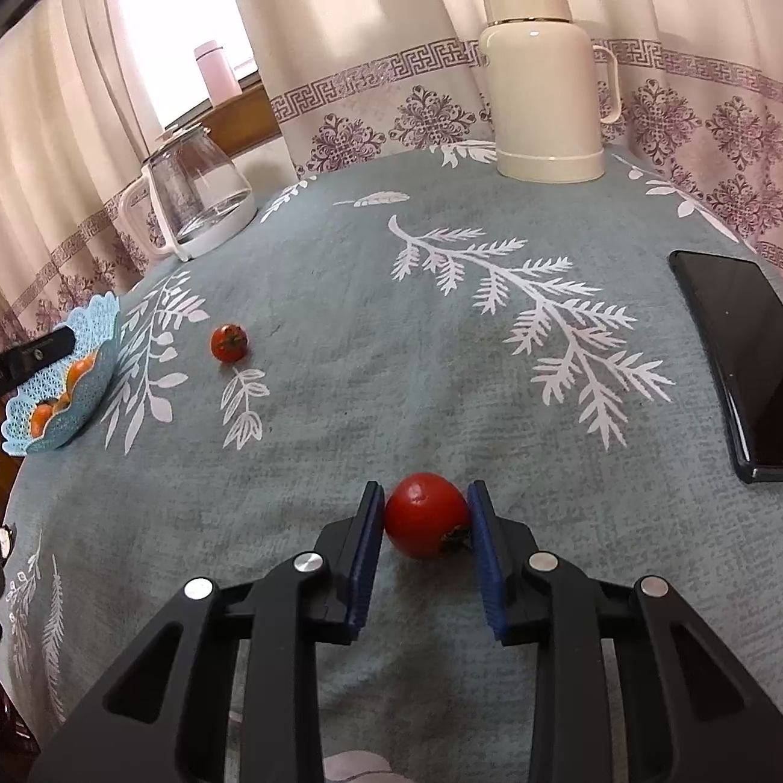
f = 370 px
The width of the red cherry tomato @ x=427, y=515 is 2.7 cm.
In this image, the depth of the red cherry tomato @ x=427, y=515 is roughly 10.6 cm.
